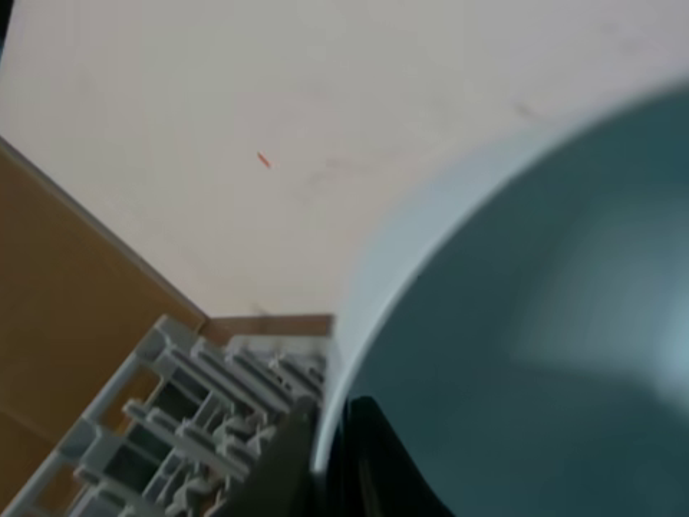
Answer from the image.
more distant: point 16,38 or point 468,365:
point 16,38
camera range to point 88,461 (inches):
15
distance between point 16,38 and point 259,250 (inches):
10
